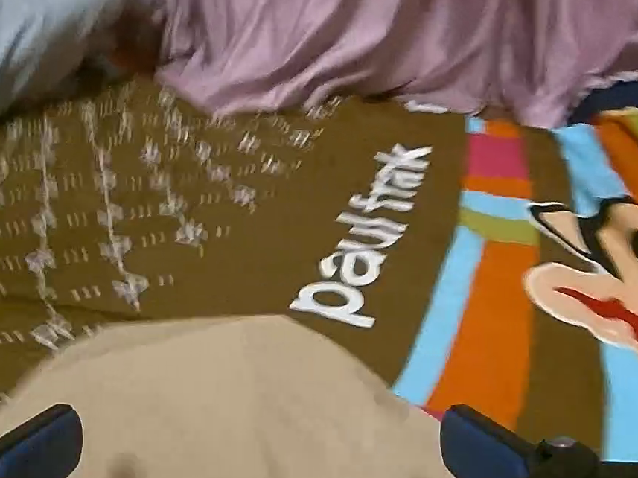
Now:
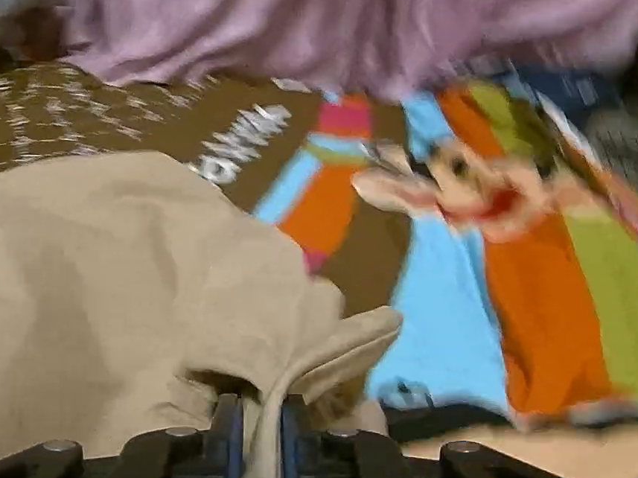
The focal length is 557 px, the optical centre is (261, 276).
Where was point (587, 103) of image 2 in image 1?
out of view
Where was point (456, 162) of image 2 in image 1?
[636, 238]
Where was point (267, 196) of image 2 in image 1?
[429, 312]
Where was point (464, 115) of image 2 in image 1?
[625, 150]
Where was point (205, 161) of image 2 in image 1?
[344, 251]
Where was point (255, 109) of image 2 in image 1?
[393, 151]
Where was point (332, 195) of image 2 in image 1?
[504, 301]
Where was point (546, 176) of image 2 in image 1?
out of view
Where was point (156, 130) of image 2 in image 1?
[277, 190]
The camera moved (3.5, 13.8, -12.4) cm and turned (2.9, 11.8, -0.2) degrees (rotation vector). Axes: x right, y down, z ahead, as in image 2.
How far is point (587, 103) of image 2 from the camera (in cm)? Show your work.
Match in image 1: out of view, so can't triangulate
Depth ≈ 97.4 cm
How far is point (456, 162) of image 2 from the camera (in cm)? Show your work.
Match in image 1: (636, 238)
Lens distortion: too large to triangulate
Depth ≈ 70.0 cm
